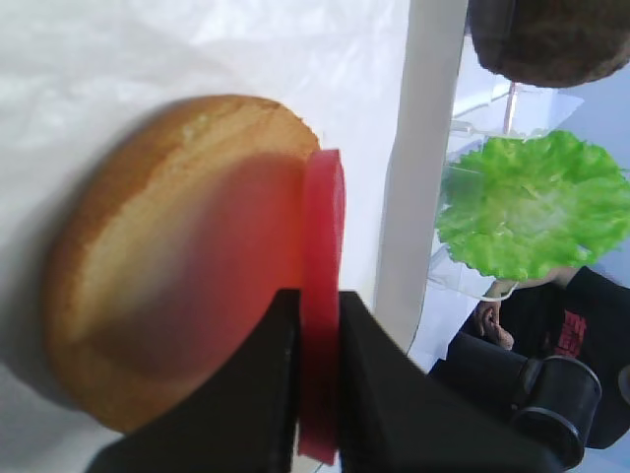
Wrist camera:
What distance separates the slice at x=324, y=247 from the point at x=352, y=306? Use inches. Digits only.
0.6
Tell me the distance from the camera to the slice at x=324, y=247. Use inches. Digits only.
4.0
How far is it from the point at x=379, y=96 over to the bun at x=149, y=267? Use inches. Digits only.
5.3
Depth estimate for the bun at x=149, y=267, please. Use inches. Digits only.
4.4
Which is further into the scene, the point at x=379, y=96 or the point at x=398, y=183?
point at x=398, y=183
what depth is the point at x=63, y=434 at
Use inches. Digits only.
4.9
